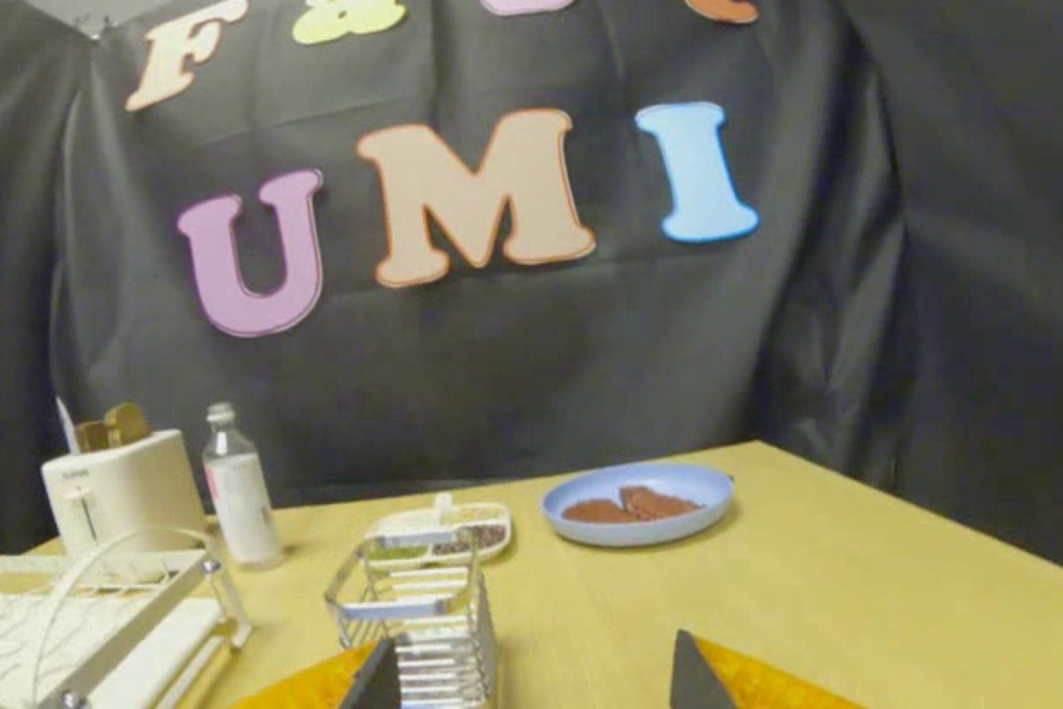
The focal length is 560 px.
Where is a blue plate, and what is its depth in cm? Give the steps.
Location: (687, 480)
Endpoints: (545, 516), (731, 493)
Span in pixels = √((731 − 545)² + (516 − 493)²) = 187 px
Real span ≈ 19.6 cm
Depth = focal length × real span / span in pixels = 560 × 19.6 / 187 = 58.7 cm
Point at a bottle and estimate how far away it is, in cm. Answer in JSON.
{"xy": [227, 460], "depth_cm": 51.7}
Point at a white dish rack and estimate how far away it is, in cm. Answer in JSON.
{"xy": [105, 644], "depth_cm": 21.6}
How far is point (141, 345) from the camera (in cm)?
90.7
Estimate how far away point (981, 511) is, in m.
0.707
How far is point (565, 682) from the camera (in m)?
0.305
